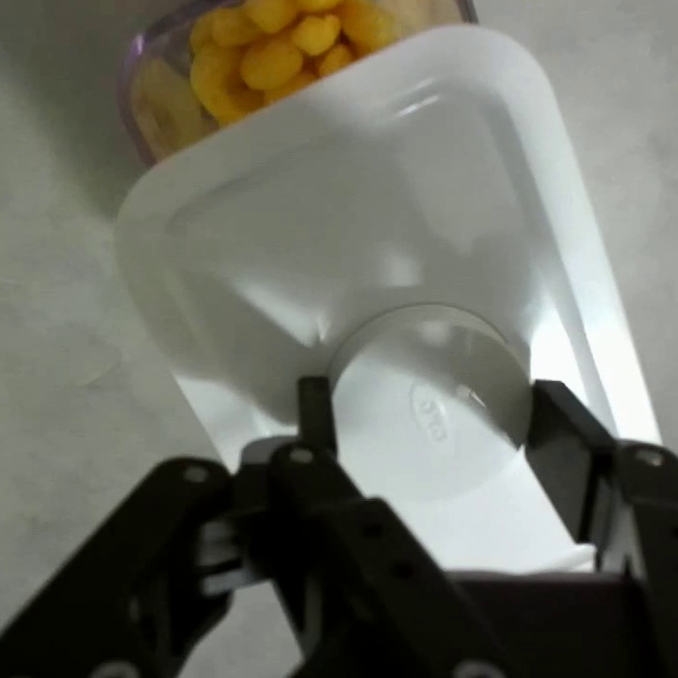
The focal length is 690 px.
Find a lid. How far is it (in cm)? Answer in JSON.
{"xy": [383, 199], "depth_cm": 15.8}
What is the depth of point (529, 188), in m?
0.16
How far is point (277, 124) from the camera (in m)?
0.15
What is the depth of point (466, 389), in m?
0.17
